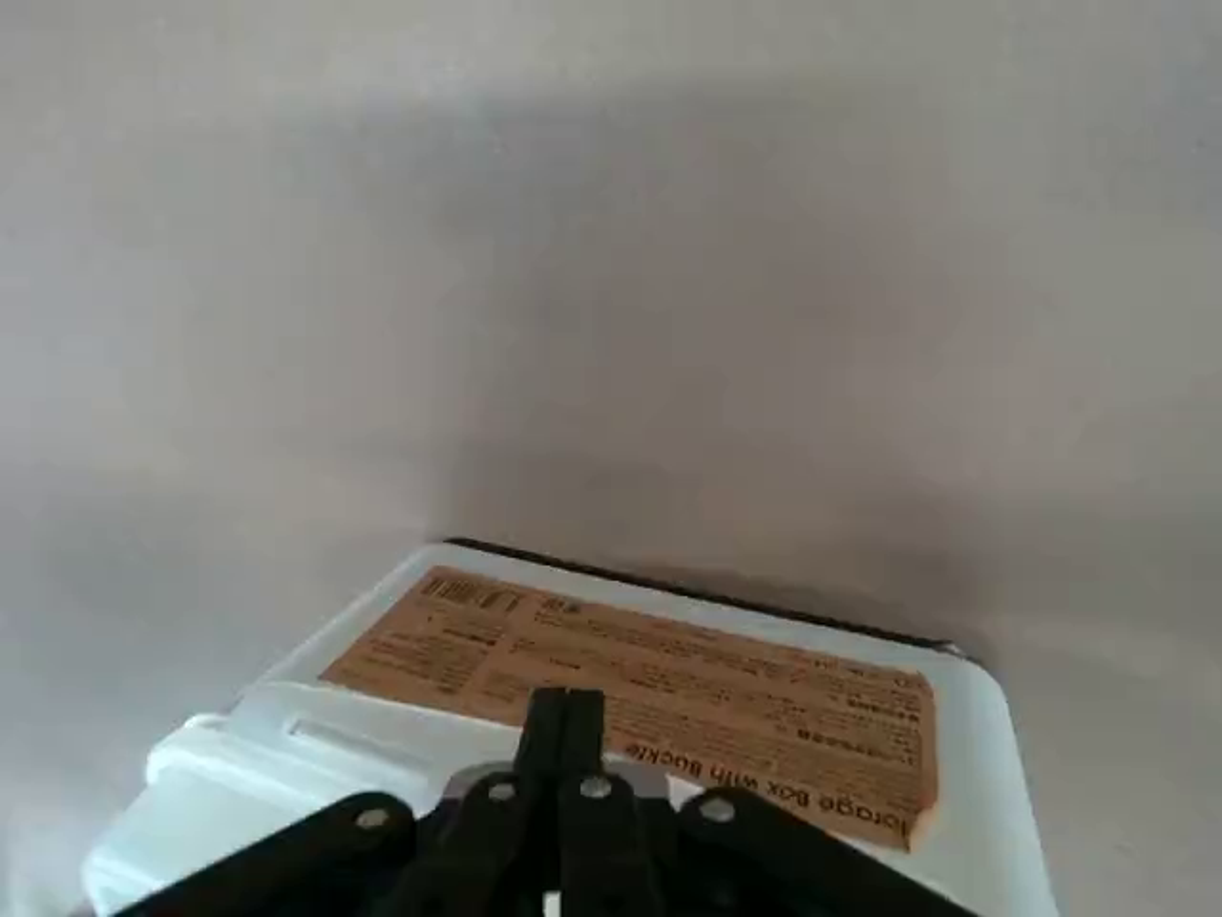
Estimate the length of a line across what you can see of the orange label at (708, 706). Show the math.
True size ≈ 15.3 cm
Opposite edges: (382, 617), (936, 769)
Size in the image = √((936 − 382)² + (769 − 617)²) = 574 px
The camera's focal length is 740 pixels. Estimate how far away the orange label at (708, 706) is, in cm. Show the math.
Depth = focal length × true size / size in the image = 740 × 15.3 / 574 = 19.7 cm
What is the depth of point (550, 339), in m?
0.223
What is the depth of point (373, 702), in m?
0.181
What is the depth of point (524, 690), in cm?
18.9
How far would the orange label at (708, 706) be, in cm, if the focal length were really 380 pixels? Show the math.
Depth = focal length × true size / size in the image = 380 × 15.3 / 574 = 10.1 cm
